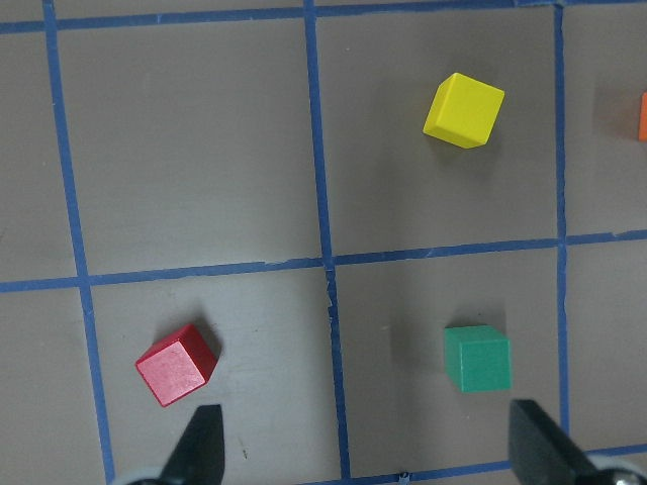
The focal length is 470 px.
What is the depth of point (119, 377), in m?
0.467
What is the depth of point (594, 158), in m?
0.474
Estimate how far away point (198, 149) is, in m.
0.447
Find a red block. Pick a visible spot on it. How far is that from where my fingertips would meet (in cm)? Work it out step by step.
Where the fingertips would meet: pixel (362, 412), depth ~ 16.0 cm
Red block: pixel (178, 364), depth ~ 41.8 cm
Ahead = object depth - fingertip depth = 41.8 - 16.0 = 25.8 cm
Right of the fingertips ~ -14.4 cm
Down from the fingertips ~ 4.9 cm
Straight-line distance = sqrt(ahead**2 + right**2 + down**2) = sqrt(25.8**2 + (-14.4)**2 + 4.9**2) = 30.0 cm
